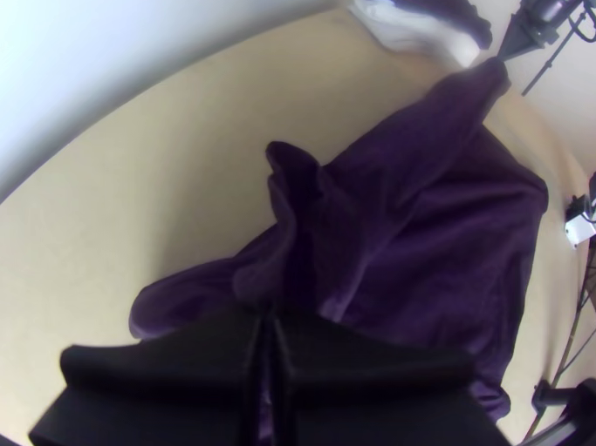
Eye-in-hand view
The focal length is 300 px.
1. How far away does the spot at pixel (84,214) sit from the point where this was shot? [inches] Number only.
11
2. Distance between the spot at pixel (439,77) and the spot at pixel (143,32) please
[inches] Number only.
23
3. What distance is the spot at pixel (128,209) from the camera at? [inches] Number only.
12
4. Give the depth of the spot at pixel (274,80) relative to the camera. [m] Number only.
0.41
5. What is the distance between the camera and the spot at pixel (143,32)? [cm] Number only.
45
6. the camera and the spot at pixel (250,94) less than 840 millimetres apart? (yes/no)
yes
